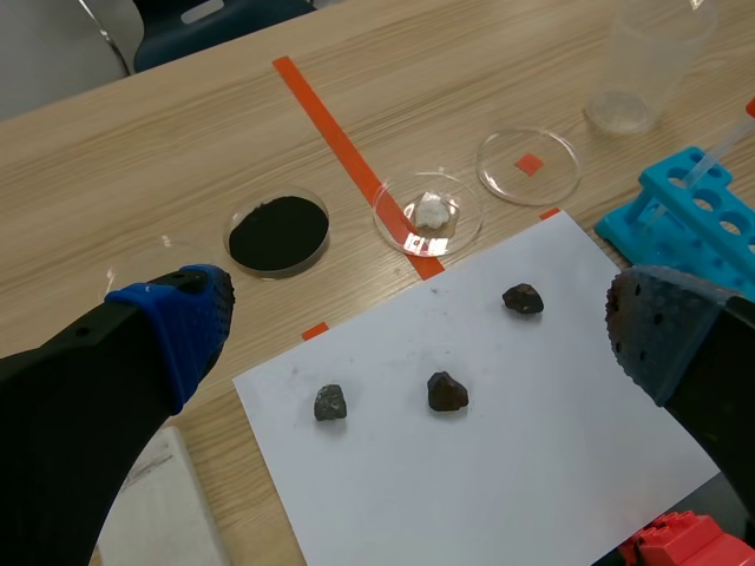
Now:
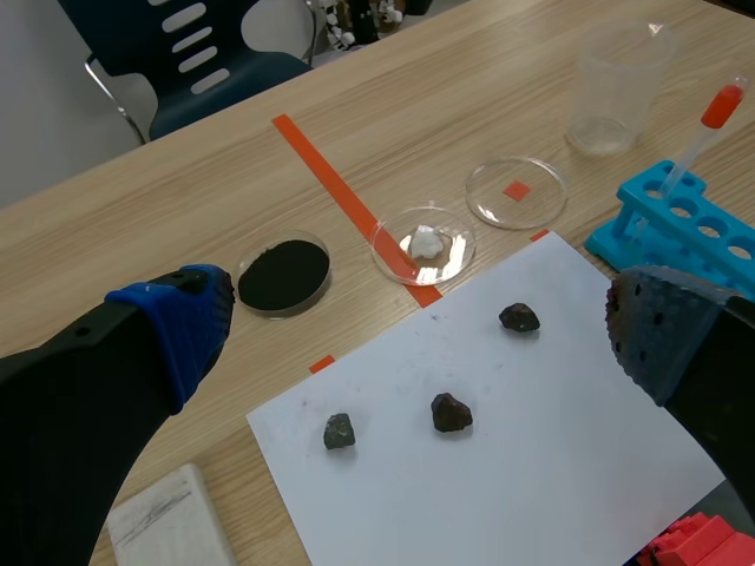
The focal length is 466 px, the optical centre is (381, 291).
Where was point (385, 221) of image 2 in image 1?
[389, 184]
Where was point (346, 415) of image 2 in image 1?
[338, 387]
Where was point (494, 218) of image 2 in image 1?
[504, 191]
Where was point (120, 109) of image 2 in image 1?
[103, 32]
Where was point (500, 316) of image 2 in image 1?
[504, 296]
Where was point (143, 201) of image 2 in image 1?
[128, 139]
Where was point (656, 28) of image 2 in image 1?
[698, 1]
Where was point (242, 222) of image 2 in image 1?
[236, 172]
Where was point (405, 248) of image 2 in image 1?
[408, 215]
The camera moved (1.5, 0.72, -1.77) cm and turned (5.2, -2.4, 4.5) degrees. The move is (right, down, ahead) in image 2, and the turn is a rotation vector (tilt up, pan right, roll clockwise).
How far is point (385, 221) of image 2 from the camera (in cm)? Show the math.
Same point in image 1: (389, 184)
Lens distortion: small
Without the rotation = (389, 184) rotated by (-5.2, 2.4, -4.5) degrees = (402, 227)
Parallax in x = 402 - 385 = 17 px
Pixels from centre = 402 - 381 = 21 px
Depth = (focal length · move right - pixels from centre · move ahead) / parallax = (466 · 1.5 - 21 · (-1.77)) / 17 = (699 - (-37.17)) / 17 = 736.17 / 17 = 43.3 cm
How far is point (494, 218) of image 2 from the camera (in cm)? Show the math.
Same point in image 1: (504, 191)
Lens distortion: small
Without the rotation = (504, 191) rotated by (-5.2, 2.4, -4.5) degrees = (516, 224)
Parallax in x = 516 - 494 = 22 px
Pixels from centre = 516 - 381 = 135 px
Depth = (focal length · move right - pixels from centre · move ahead) / parallax = (466 · 1.5 - 135 · (-1.77)) / 22 = (699 - (-238.95)) / 22 = 937.95 / 22 = 42.6 cm
